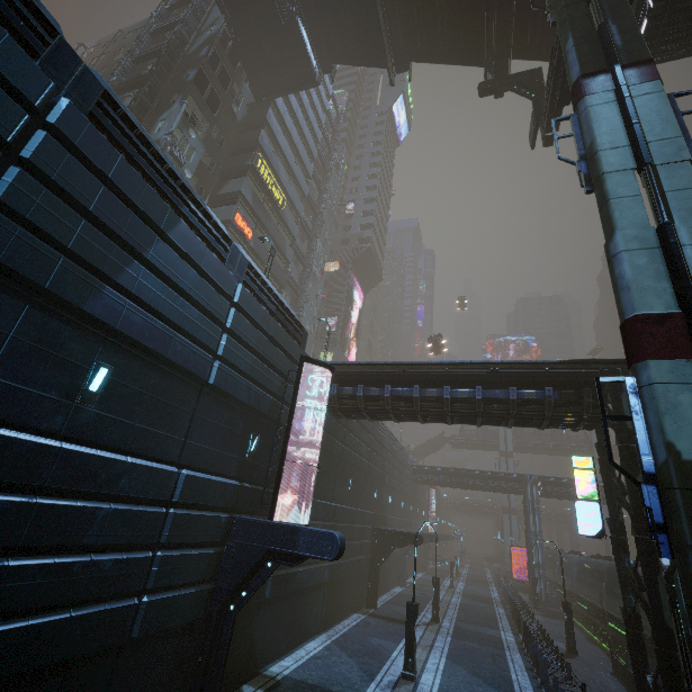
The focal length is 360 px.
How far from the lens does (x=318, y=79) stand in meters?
30.3

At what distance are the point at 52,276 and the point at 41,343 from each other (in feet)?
4.08

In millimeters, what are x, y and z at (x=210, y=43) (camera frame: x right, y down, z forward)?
(-10211, -22872, 27428)

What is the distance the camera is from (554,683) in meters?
12.5

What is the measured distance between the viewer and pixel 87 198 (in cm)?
718

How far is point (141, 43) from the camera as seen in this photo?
29.3 m

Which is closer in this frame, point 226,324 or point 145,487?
point 145,487

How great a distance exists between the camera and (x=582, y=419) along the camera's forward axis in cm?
1458

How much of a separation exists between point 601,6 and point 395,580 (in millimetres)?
40769

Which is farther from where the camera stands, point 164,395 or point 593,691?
point 593,691

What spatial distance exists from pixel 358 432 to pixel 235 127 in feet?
95.4

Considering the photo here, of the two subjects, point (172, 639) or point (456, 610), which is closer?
point (172, 639)

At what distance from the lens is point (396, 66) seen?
89.2ft

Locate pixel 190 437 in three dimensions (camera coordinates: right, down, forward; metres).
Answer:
(-4.29, 2.52, 9.90)

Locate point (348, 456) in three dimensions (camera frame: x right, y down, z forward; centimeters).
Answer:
(13, 663, 2155)

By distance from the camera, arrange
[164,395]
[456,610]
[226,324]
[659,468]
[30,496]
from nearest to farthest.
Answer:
1. [30,496]
2. [659,468]
3. [164,395]
4. [226,324]
5. [456,610]

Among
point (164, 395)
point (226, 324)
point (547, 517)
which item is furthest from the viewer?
point (547, 517)

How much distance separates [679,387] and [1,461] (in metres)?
12.2

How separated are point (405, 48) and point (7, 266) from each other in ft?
98.7

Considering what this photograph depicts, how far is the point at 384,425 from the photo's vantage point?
106 ft

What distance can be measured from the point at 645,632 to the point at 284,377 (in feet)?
69.7

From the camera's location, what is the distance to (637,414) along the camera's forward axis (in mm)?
7396

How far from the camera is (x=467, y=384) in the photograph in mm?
15922
